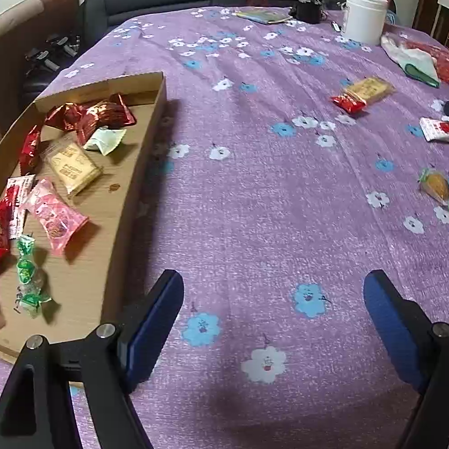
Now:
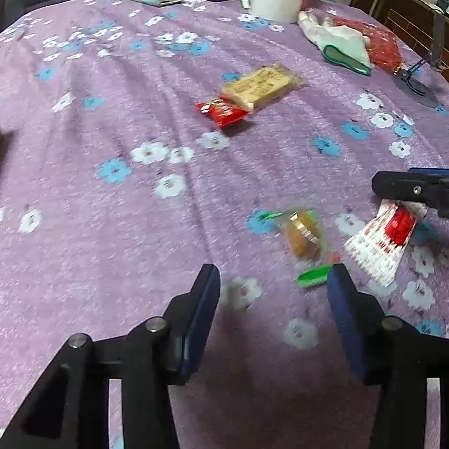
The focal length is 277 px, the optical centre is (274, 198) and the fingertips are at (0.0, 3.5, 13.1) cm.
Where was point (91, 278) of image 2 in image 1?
[280, 185]
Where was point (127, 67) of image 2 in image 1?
[267, 67]
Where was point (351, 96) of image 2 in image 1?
[427, 102]
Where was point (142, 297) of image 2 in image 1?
[318, 197]
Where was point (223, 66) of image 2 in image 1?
[338, 75]
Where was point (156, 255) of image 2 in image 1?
[324, 175]
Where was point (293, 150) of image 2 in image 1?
[395, 130]
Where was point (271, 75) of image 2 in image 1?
[374, 83]
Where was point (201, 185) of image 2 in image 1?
[344, 142]
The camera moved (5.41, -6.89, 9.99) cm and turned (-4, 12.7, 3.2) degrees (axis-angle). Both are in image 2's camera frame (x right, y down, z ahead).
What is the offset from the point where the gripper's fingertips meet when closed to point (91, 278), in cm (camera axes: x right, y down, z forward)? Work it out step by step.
Match in image 1: (280, 185)
Lens distortion: too large to triangulate
Depth by eye ≈ 12.3 cm
Right of the camera ≈ -10.1 cm
Down from the camera ≈ 4.4 cm
Offset = (right, down, depth) - fingertips = (-10.1, 4.4, 12.3) - (0.0, 3.5, 13.1) = (-10.1, 0.9, -0.8) cm
Would closing now pinch that exact spot? no
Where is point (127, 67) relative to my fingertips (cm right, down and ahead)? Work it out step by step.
Match in image 1: (267, 67)
Lens distortion: too large to triangulate
Depth by eye ≈ 23.3 cm
Right of the camera ≈ -15.1 cm
Down from the camera ≈ -13.5 cm
Offset = (right, down, depth) - fingertips = (-15.1, -13.5, 23.3) - (0.0, 3.5, 13.1) = (-15.1, -17.0, 10.2) cm
Would closing now pinch that exact spot? no
